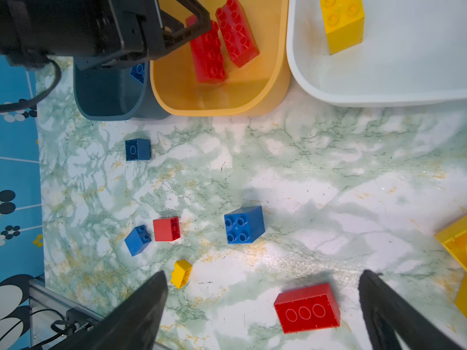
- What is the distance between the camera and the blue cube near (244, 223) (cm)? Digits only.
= 21.6
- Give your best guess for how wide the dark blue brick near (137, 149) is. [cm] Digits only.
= 4.2
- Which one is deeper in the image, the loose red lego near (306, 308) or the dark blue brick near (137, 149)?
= dark blue brick
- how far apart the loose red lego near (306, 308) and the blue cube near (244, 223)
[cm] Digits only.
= 10.5
